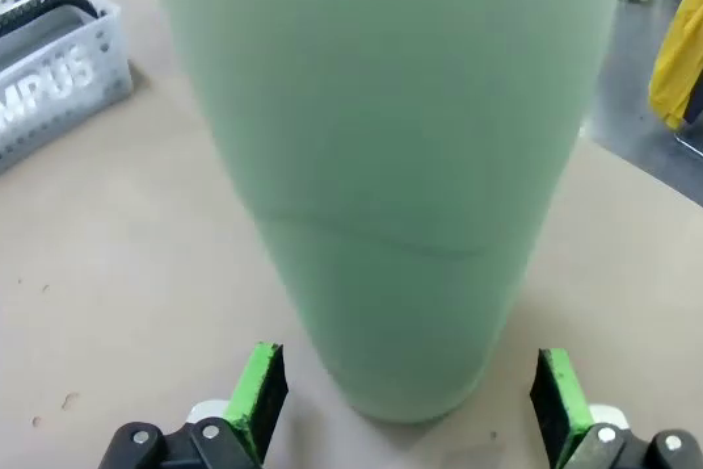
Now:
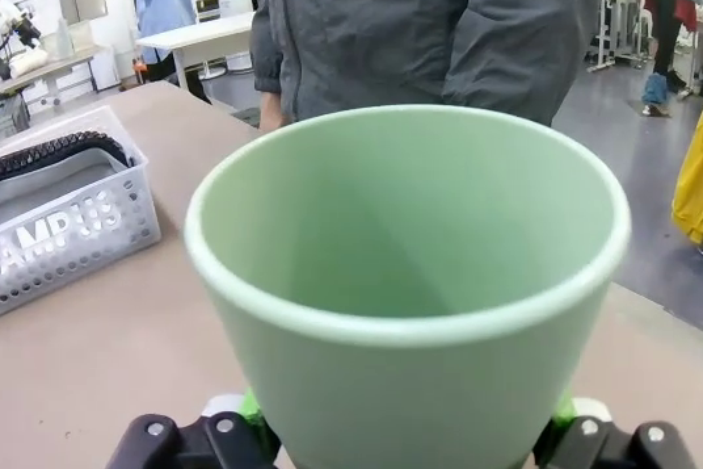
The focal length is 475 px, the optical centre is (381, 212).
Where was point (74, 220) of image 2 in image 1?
[44, 78]
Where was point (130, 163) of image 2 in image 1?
[101, 14]
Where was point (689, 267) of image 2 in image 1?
[664, 151]
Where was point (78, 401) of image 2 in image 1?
[54, 256]
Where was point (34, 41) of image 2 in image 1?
out of view
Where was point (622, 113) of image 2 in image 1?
out of view
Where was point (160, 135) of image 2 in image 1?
[129, 3]
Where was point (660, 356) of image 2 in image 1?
[652, 189]
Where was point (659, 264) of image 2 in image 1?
[633, 145]
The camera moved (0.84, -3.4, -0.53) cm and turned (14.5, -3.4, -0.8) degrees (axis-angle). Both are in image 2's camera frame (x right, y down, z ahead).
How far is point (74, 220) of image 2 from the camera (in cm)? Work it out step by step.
Match in image 1: (44, 78)
Lens distortion: too large to triangulate
Estimated depth ≈ 32.4 cm
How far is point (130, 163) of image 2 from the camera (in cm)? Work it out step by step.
Match in image 1: (101, 14)
Lens distortion: too large to triangulate
Estimated depth ≈ 36.2 cm
